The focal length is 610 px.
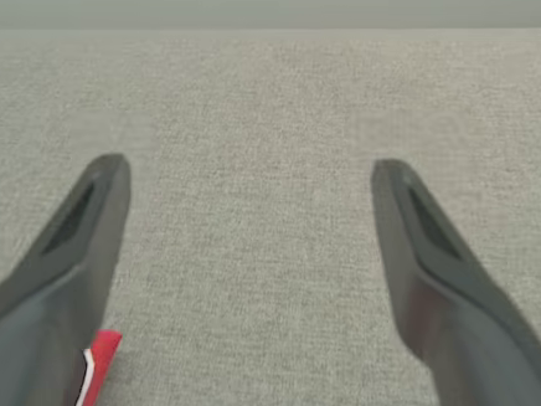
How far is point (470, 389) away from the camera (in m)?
0.073

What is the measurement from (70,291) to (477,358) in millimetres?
53

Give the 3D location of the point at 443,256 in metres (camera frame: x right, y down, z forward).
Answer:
(0.023, 0.007, 0.086)

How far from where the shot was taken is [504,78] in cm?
36.9

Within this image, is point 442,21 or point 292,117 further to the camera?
point 442,21

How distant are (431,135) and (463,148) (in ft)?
0.058

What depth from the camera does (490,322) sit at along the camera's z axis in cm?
7.7

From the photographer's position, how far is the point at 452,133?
327mm

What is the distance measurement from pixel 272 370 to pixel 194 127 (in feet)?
0.507

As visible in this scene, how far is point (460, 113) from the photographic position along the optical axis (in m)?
0.341

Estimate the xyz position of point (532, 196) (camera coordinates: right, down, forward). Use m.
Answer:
(0.120, -0.004, 0.291)

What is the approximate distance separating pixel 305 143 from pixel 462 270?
9.57 inches

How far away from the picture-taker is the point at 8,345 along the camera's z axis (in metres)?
0.075

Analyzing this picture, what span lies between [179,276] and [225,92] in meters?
0.143

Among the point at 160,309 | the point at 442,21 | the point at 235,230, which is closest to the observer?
the point at 160,309

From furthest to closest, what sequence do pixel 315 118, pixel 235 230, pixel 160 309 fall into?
pixel 315 118, pixel 235 230, pixel 160 309

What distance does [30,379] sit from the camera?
7.5cm

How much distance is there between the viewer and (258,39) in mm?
433

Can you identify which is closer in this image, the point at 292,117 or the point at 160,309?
the point at 160,309

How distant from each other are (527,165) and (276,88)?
0.145 metres

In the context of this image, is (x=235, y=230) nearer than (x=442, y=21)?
Yes

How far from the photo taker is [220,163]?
31.4 cm

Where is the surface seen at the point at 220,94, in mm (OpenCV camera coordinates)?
(-31, -65, 364)
